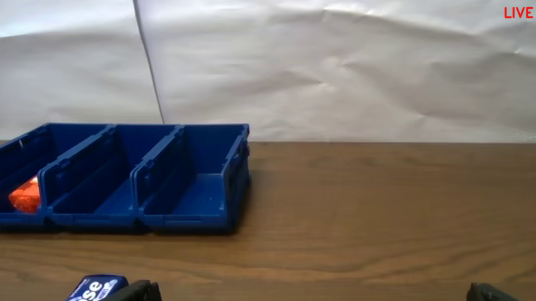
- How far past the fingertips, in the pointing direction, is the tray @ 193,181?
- roughly 13.8 inches
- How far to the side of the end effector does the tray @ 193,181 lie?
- 7.4 inches left
